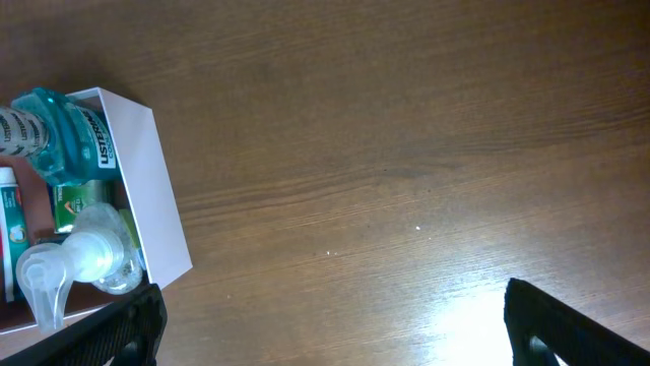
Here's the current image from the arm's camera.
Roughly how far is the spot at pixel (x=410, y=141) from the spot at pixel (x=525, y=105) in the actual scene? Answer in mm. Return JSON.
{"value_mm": 144}
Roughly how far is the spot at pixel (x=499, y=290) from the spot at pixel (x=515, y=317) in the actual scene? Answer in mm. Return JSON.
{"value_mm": 358}
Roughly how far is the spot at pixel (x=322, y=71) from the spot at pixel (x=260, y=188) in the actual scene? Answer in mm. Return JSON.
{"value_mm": 154}
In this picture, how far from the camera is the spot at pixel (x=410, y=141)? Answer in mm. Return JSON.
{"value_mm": 385}
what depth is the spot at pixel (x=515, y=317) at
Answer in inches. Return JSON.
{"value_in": 3.3}
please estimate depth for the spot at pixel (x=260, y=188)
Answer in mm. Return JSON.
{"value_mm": 383}
